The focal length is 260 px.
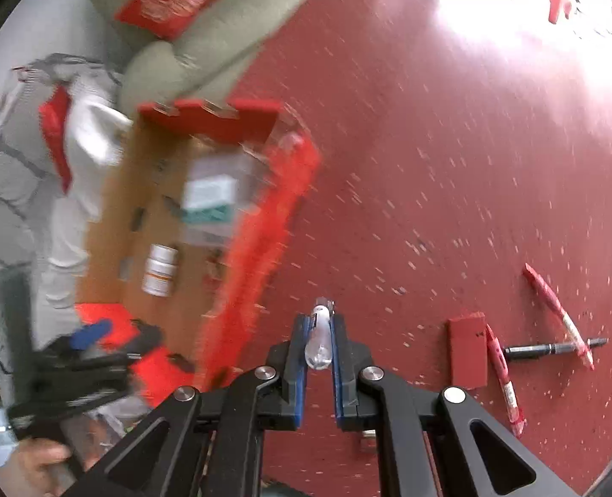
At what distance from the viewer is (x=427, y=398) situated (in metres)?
0.064

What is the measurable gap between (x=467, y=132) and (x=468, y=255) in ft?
0.399

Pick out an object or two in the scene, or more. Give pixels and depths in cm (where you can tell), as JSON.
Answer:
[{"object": "clear-barrelled pen", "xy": [321, 333]}, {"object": "red pen", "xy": [505, 378], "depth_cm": 16.1}, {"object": "bench", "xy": [445, 155], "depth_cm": 20.9}, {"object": "red block", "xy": [468, 354], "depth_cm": 18.0}, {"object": "black pen", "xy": [547, 349]}]

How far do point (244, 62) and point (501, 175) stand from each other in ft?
2.477

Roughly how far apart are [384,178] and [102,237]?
1.169 feet

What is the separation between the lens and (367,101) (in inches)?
9.54

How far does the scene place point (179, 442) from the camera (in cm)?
4.5

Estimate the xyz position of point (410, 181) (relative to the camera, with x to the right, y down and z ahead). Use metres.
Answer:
(0.093, -0.060, 0.218)

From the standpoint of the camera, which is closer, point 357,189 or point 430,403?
point 430,403

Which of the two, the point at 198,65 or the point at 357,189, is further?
the point at 198,65

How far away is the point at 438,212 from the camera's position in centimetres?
20.6

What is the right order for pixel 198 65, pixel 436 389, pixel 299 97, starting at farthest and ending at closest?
1. pixel 198 65
2. pixel 299 97
3. pixel 436 389

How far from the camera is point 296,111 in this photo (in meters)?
0.269

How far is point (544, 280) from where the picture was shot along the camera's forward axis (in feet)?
0.533

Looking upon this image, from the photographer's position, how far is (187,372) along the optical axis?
26.9 cm

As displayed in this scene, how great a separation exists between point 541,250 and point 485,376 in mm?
125

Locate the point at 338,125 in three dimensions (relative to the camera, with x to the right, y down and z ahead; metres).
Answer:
(0.032, -0.127, 0.249)

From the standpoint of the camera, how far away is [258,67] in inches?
12.01
